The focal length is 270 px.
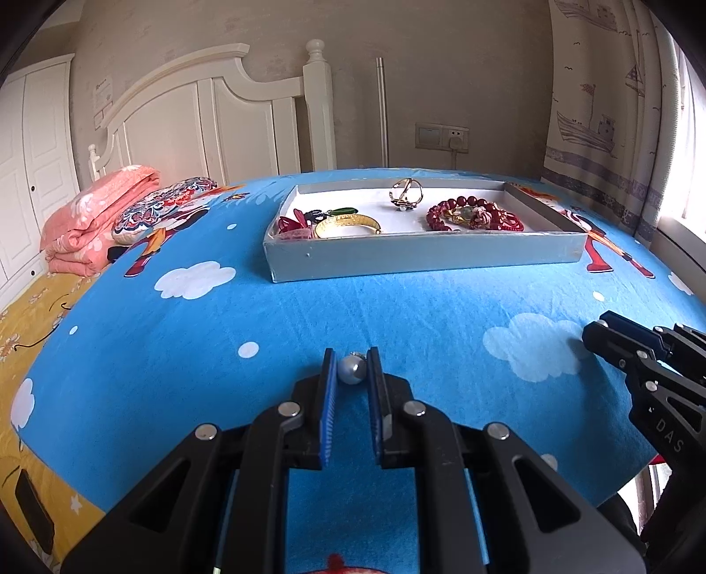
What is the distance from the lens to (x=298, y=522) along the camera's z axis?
0.07 meters

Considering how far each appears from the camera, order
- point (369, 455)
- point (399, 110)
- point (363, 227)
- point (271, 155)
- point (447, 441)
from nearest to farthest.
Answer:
point (447, 441), point (369, 455), point (363, 227), point (399, 110), point (271, 155)

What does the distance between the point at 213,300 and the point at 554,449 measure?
232mm

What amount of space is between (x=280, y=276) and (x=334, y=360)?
0.10m

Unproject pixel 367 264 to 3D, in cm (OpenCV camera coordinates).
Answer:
(1.1, -1.9, 19.5)

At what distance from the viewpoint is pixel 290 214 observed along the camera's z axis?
267 millimetres

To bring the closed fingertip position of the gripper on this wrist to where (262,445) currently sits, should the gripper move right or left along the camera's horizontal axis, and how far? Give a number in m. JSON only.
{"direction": "left", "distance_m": 0.023}

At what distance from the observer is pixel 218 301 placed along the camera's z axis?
186 mm

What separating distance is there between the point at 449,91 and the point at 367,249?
817 mm

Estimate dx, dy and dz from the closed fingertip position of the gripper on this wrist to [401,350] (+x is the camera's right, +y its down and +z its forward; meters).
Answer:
(0.026, -0.003, 0.011)

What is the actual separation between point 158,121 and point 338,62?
0.81 metres

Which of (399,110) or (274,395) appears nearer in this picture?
(274,395)

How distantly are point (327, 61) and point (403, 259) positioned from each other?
87.2cm

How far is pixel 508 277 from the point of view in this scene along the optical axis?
7.51 inches

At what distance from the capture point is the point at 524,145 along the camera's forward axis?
68.4 cm

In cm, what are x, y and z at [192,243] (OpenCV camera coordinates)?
(-19.2, -5.6, 28.4)

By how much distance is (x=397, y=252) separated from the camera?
189 mm

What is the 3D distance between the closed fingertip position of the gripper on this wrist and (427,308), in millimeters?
66

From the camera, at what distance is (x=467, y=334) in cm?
14.6

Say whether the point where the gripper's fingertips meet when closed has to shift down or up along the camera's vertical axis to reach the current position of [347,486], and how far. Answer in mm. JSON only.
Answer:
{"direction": "down", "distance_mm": 40}

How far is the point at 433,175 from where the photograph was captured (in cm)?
47.9

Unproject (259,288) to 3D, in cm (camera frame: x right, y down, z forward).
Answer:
(-7.0, -0.2, 19.8)

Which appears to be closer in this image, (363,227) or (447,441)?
(447,441)

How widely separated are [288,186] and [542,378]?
0.44 metres

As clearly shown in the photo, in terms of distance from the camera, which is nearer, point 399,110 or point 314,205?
point 314,205

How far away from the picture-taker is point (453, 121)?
70.8 centimetres

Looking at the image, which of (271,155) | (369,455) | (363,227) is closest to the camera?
(369,455)
